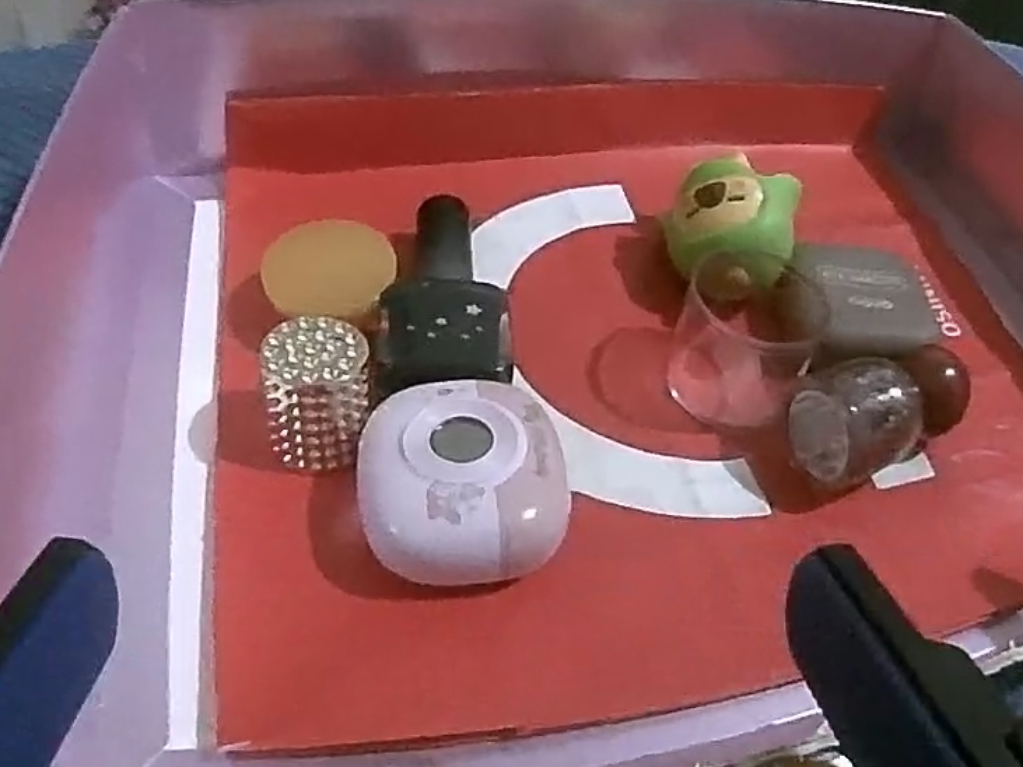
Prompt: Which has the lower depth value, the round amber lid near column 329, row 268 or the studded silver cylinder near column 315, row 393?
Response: The studded silver cylinder

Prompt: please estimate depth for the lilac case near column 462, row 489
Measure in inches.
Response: 6.8 inches

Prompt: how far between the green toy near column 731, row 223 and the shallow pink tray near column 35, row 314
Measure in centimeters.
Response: 18.6 centimeters

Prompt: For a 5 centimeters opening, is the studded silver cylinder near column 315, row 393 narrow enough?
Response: Yes

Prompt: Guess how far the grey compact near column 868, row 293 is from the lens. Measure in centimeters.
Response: 23.7 centimeters

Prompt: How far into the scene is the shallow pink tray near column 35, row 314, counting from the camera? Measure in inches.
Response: 6.8 inches

